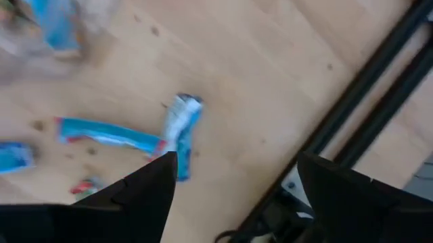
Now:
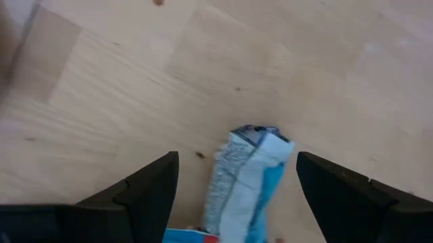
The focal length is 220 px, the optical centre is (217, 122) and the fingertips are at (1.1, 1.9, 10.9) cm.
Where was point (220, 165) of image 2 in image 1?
[171, 110]
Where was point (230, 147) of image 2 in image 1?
[176, 102]
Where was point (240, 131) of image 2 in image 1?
[181, 95]
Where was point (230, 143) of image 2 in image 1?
[176, 101]
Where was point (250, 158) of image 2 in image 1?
[184, 109]
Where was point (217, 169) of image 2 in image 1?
[169, 111]
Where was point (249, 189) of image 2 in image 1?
[182, 121]
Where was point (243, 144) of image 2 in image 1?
[182, 101]
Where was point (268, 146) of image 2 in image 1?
[192, 104]
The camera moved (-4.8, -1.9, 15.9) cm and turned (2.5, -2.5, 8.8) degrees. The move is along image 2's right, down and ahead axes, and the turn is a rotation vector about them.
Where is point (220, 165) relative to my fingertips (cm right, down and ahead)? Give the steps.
Match in image 1: (171, 110)
Lens distortion: small
Corrected for the turn = (171, 110) rotated by (-2.5, 2.5, -8.8) degrees = (180, 126)
Disparity in x = 180 - 220 = -40 px
Pixels from centre = 180 - 217 = -37 px
Depth = (focal length · move right - pixels from centre · move ahead) / disparity = (220 · (-4.8) - (-37) · 15.9) / (-40) = (-1056 - (-588.3)) / (-40) = -467.7 / (-40) = 11.7 cm
Right of the camera = (x - centre x) · depth / focal length = (220 - 217) · 11.7 / 220 = 0.2 cm
Down from the camera = (y - centre y) · depth / focal length = (165 - 122) · 11.7 / 220 = 2.3 cm
From the fingertips = (right, down, depth) - fingertips = (0.2, 2.3, 11.7) - (1.1, 1.9, 10.9) = (-0.9, 0.4, 0.8) cm
Is that point where the fingertips would close? maybe
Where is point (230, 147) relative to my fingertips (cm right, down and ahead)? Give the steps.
Match in image 1: (176, 102)
Lens distortion: small
Corrected for the turn = (176, 102) rotated by (-2.5, 2.5, -8.8) degrees = (184, 117)
Disparity in x = 184 - 230 = -46 px
Pixels from centre = 184 - 217 = -33 px
Depth = (focal length · move right - pixels from centre · move ahead) / disparity = (220 · (-4.8) - (-33) · 15.9) / (-46) = (-1056 - (-524.7)) / (-46) = -531.3 / (-46) = 11.5 cm
Right of the camera = (x - centre x) · depth / focal length = (230 - 217) · 11.5 / 220 = 0.7 cm
Down from the camera = (y - centre y) · depth / focal length = (147 - 122) · 11.5 / 220 = 1.3 cm
From the fingertips = (right, down, depth) - fingertips = (0.7, 1.3, 11.5) - (1.1, 1.9, 10.9) = (-0.4, -0.6, 0.6) cm
Is that point where the fingertips would close? maybe
